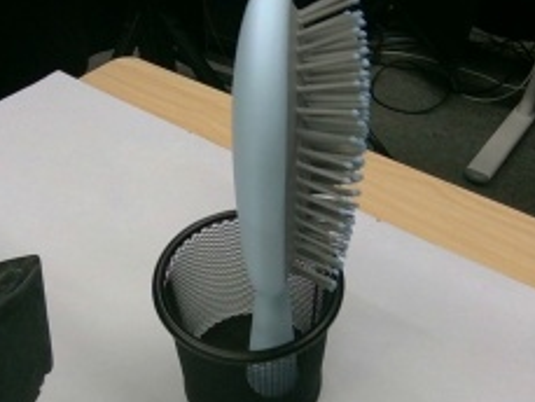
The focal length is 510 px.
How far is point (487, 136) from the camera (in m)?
1.511
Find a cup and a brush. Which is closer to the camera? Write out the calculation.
Cup: at (225, 389), depth ≈ 24.1 cm
Brush: at (281, 157), depth ≈ 14.7 cm
Compare the depths: 14.7 < 24.1
Closer: brush
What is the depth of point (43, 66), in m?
1.415
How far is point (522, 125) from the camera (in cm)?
148.6
